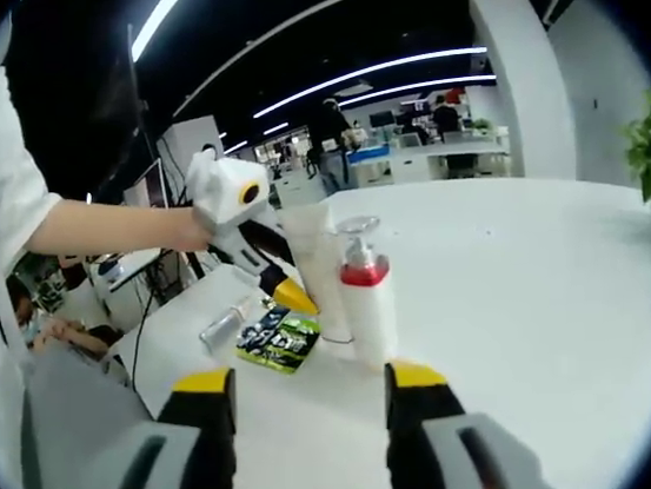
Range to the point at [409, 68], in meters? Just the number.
4.398

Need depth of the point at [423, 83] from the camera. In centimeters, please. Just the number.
444.6

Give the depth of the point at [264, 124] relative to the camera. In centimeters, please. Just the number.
496.0

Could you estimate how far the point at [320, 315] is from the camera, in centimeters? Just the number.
25.7

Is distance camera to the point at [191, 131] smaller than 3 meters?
no

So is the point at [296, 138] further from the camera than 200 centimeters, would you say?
yes

